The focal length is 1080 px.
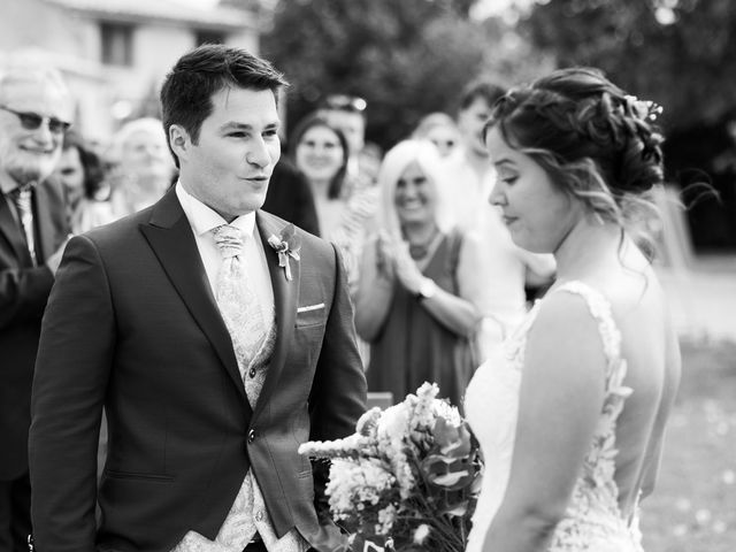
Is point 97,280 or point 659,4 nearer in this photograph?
point 97,280

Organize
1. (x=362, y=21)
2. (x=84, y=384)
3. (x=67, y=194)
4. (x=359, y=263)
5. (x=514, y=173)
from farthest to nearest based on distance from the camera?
(x=362, y=21) → (x=359, y=263) → (x=67, y=194) → (x=84, y=384) → (x=514, y=173)

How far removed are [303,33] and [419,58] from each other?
17.5ft

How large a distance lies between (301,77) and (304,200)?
42182 mm

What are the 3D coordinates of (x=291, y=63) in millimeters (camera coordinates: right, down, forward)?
(-3433, -9524, 48375)

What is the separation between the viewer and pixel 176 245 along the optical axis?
3025 mm

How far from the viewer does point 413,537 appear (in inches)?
106

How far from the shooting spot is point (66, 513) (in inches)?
113

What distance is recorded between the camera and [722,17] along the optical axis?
13922mm

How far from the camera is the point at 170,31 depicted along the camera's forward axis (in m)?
49.6

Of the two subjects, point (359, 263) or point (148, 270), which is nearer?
point (148, 270)

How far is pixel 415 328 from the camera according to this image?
18.7 ft

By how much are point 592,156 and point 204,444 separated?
1.32 meters

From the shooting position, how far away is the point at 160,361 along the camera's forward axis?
9.51 ft

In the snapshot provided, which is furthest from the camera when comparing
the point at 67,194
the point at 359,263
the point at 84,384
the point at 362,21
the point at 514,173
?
the point at 362,21

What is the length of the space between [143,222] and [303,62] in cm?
4531

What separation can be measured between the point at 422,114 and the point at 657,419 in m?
44.9

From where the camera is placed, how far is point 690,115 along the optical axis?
25.6m

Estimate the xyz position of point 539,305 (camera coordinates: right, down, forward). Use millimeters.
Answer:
(378, 64, 2369)

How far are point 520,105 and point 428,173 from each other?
3595 mm

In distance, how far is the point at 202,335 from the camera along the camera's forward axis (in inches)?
115

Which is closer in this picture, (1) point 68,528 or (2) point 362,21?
(1) point 68,528

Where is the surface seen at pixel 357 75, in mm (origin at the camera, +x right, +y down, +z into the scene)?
(-488, -8961, 48125)
